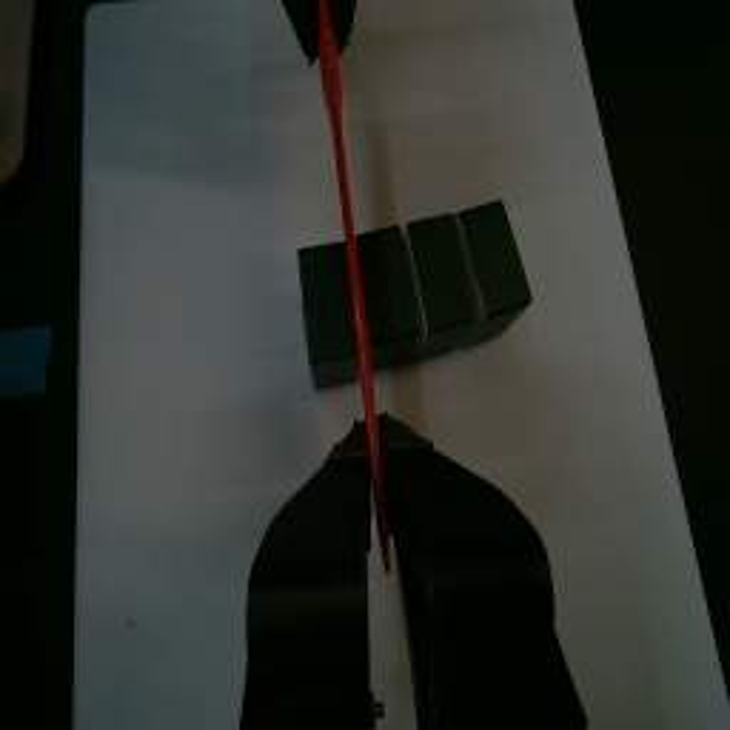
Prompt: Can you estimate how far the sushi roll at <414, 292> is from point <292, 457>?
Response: 0.075 m

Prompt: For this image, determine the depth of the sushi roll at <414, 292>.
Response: 0.169 m

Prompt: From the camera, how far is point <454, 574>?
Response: 0.072 m

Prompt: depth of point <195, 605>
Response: 0.176 m

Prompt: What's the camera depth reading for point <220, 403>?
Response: 0.195 m

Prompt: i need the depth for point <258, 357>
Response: 0.200 m

